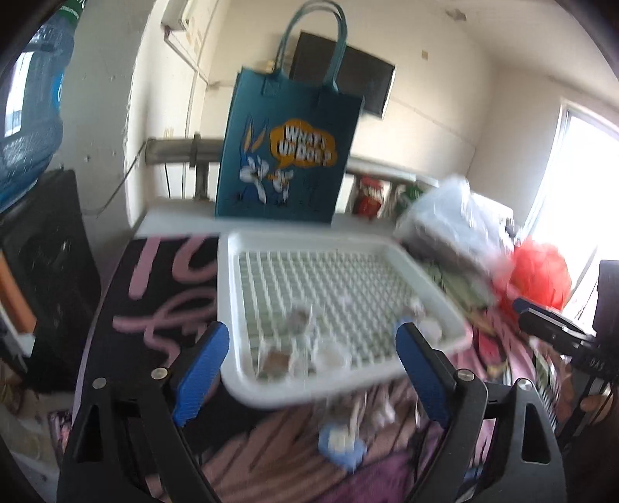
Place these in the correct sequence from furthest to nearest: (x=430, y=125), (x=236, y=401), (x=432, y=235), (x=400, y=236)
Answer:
(x=430, y=125) > (x=400, y=236) > (x=432, y=235) > (x=236, y=401)

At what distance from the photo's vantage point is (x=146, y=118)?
322mm

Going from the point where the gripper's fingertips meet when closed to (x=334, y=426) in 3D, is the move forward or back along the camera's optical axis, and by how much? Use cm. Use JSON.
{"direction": "forward", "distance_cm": 2.8}

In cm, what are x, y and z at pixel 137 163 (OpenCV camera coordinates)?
(-33.1, -18.3, 33.9)

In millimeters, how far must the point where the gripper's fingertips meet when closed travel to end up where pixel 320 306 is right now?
160

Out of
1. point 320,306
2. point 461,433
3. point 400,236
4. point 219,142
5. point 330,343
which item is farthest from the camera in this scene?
point 400,236

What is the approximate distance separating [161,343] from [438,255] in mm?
526

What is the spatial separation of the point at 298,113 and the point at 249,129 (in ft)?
0.324

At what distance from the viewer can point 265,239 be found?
354 millimetres

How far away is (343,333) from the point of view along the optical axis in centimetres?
25.8

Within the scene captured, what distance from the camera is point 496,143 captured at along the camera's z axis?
1.657 m

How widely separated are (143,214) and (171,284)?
25.6 cm

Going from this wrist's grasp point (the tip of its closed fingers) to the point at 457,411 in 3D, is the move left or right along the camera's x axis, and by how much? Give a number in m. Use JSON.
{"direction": "right", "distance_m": 0.043}

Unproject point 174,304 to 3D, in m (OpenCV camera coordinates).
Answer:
(-0.158, 0.052, 0.240)

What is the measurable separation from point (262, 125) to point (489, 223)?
538mm

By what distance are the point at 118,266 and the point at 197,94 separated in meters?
0.980

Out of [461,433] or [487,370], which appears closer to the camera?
[461,433]

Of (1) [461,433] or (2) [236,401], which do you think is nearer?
(1) [461,433]

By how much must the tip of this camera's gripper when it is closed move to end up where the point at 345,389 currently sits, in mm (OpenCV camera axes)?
(29, 73, 45)

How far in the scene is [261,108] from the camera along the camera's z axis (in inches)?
14.17

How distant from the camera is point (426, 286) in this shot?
349 millimetres

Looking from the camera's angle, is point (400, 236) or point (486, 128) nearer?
point (400, 236)

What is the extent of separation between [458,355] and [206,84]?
5.296 feet

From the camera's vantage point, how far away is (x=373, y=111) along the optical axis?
141.3 centimetres

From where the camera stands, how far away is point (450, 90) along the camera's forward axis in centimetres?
146.6

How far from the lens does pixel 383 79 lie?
1.262 meters

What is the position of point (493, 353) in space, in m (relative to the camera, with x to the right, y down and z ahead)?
(0.297, 0.154, 0.281)
